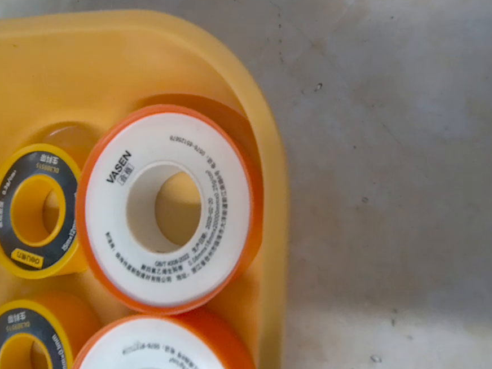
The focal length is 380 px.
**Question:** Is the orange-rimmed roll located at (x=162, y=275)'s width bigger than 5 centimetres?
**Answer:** yep

